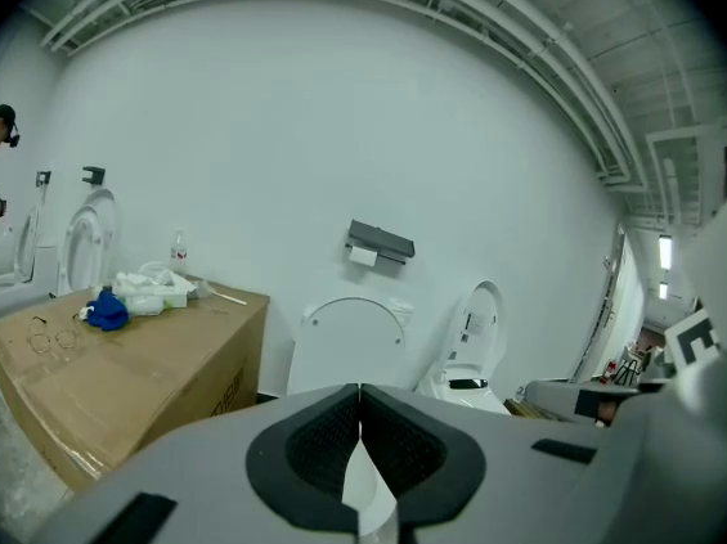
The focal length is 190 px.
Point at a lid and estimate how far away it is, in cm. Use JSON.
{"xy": [351, 341], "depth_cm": 60.3}
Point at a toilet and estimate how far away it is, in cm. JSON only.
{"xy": [458, 378], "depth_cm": 83.4}
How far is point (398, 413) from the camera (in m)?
0.074
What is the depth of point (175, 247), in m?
0.609
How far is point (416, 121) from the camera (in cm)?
71.9
